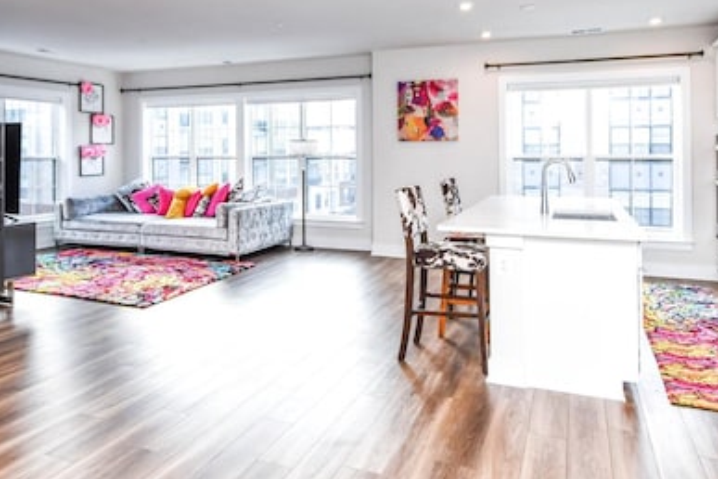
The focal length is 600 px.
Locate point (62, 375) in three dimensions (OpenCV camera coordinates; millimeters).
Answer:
(-1724, 784, 3496)

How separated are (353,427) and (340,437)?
4.3 inches

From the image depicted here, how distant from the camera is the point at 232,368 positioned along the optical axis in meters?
3.64

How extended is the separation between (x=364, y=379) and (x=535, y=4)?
3562mm

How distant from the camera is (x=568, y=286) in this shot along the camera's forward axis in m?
3.30

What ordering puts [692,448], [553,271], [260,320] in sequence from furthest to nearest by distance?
[260,320] → [553,271] → [692,448]

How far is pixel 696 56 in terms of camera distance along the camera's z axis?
603 cm

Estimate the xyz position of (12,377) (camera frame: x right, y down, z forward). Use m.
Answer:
(-2.00, 0.79, 3.46)

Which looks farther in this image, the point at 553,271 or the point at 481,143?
the point at 481,143

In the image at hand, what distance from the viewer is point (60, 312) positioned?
192 inches

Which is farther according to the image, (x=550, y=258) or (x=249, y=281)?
(x=249, y=281)

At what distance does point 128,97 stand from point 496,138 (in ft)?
18.4

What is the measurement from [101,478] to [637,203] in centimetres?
592

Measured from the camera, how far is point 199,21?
5608mm

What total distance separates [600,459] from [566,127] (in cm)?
480

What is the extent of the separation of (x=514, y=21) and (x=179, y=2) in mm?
3138

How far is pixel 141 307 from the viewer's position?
5.03 m

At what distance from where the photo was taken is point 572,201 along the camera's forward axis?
501 centimetres

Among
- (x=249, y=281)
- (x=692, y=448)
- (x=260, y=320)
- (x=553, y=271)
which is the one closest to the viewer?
(x=692, y=448)

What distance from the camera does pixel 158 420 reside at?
295 cm

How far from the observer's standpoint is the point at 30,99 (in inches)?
299

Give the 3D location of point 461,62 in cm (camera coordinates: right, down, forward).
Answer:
(119, -209, 693)
